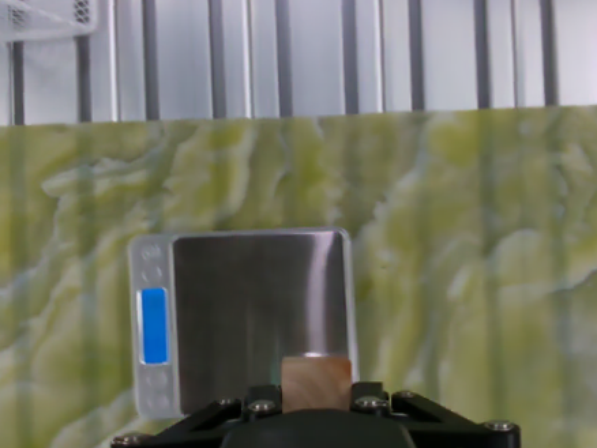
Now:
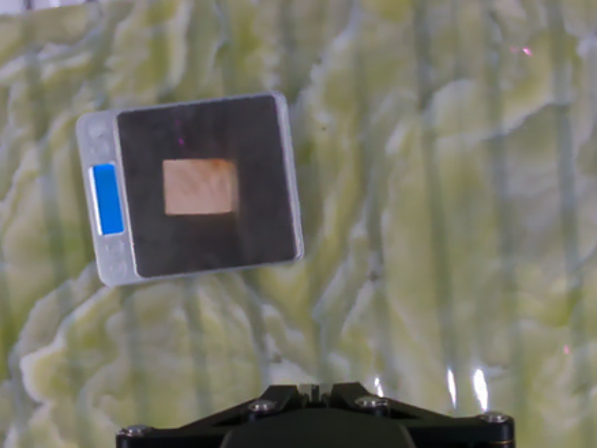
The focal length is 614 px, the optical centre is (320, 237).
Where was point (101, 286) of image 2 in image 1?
[135, 417]
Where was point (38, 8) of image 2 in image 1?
[97, 121]
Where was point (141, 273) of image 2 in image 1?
[183, 409]
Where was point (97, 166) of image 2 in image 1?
[146, 290]
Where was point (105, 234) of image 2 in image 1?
[147, 364]
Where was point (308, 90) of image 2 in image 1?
[370, 226]
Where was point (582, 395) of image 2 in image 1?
out of view
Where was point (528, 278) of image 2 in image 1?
[587, 440]
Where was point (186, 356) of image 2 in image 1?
out of view
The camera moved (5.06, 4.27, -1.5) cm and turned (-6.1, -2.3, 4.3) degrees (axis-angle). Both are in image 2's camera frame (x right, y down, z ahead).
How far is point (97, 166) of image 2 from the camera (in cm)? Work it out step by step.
Same point in image 1: (146, 290)
Lens distortion: small
Without the rotation = (146, 290) rotated by (6.1, 2.3, -4.3) degrees = (175, 236)
Shift in x = 175 - 97 = 78 px
Pixels from centre = 175 - 320 = -145 px
Depth = (focal length * move right - pixels from centre * move ahead) / shift = (614 * 5.06 - (-145) * (-1.5)) / 78 = (3106.84 - 217.5) / 78 = 2889.34 / 78 = 37.0 cm
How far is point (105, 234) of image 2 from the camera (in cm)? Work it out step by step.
Same point in image 1: (147, 364)
Lens distortion: small
Without the rotation = (147, 364) rotated by (6.1, 2.3, -4.3) degrees = (183, 307)
Shift in x = 183 - 105 = 78 px
Pixels from centre = 183 - 320 = -137 px
Depth = (focal length * move right - pixels from centre * move ahead) / shift = (614 * 5.06 - (-137) * (-1.5)) / 78 = (3106.84 - 205.5) / 78 = 2901.34 / 78 = 37.2 cm
